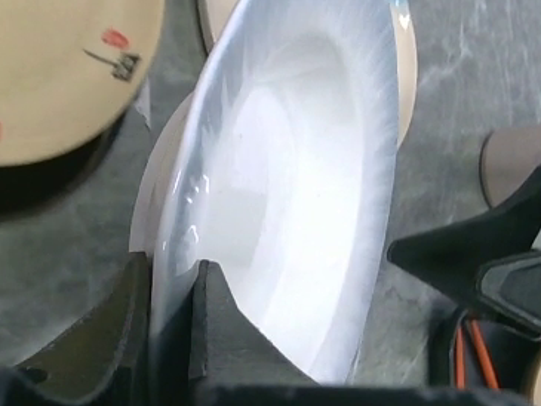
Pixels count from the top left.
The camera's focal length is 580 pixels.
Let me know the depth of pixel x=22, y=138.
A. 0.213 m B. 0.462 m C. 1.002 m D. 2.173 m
A
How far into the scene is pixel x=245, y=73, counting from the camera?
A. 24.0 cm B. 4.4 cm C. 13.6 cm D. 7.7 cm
C
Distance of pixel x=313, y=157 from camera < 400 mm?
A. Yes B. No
A
